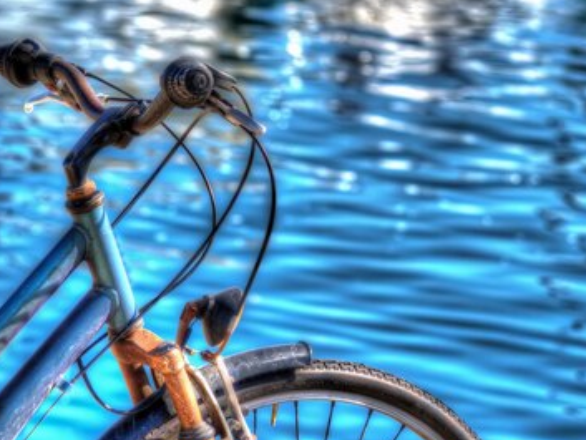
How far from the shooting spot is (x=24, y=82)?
313cm

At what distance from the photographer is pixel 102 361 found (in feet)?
21.7

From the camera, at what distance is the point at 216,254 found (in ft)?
27.1

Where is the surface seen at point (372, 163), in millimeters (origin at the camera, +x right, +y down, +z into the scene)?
(418, -296, 10469)

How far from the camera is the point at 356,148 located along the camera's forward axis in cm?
1086

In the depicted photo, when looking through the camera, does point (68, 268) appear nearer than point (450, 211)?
Yes

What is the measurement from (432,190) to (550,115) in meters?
2.63

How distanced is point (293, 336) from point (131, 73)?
6.59 metres

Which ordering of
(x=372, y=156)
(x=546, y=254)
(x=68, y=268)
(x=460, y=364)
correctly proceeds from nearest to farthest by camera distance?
(x=68, y=268) → (x=460, y=364) → (x=546, y=254) → (x=372, y=156)

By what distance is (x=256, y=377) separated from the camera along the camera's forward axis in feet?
10.4

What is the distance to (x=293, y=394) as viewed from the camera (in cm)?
321

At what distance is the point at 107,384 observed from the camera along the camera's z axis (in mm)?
6326

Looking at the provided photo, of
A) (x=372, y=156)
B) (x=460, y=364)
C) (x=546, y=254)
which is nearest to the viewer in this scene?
(x=460, y=364)

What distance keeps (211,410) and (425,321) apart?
13.7 feet

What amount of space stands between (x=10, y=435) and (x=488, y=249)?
5.66 meters

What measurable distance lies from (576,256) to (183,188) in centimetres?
223

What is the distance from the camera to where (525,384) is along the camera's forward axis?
6.43 metres

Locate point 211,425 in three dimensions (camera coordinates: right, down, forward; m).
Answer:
(-0.13, 0.32, 3.12)

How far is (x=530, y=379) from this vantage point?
6495 mm

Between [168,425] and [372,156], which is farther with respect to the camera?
[372,156]

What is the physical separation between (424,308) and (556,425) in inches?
59.6

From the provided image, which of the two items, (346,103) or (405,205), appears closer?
(405,205)

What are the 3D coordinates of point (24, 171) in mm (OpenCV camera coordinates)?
(-1322, -237, 9884)
